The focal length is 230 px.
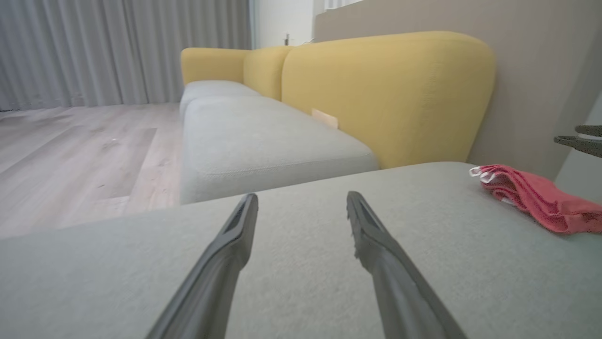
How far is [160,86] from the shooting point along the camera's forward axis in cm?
311.4

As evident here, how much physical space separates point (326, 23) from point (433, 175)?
4.881 ft

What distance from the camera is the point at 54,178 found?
114.1 centimetres

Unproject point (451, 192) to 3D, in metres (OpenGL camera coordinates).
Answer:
(0.262, -0.023, -0.393)

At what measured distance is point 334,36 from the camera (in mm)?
1458

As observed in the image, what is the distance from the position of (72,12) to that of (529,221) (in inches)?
162.46

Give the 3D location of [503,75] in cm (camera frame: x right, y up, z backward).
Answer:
(62.3, 32.1, -67.7)

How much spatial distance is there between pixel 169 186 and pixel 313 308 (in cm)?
115.1

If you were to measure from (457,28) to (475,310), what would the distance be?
0.95m

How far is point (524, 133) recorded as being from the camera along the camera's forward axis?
0.65 metres

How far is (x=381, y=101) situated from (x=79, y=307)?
79.6 centimetres

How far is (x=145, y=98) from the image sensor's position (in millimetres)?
3088

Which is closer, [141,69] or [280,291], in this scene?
[280,291]

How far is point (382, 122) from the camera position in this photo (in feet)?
2.43

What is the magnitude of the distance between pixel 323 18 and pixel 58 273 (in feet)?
6.00

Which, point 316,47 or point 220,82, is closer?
point 316,47

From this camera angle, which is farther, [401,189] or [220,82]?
[220,82]

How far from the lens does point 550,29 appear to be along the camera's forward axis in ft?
1.84

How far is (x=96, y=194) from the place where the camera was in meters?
1.03

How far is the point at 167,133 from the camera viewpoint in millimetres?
1882

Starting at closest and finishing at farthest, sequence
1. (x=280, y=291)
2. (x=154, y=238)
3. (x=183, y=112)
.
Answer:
1. (x=280, y=291)
2. (x=154, y=238)
3. (x=183, y=112)

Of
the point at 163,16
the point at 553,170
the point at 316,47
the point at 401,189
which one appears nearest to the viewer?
the point at 401,189

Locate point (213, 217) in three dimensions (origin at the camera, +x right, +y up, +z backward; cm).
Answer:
(-11.6, -5.1, -30.4)
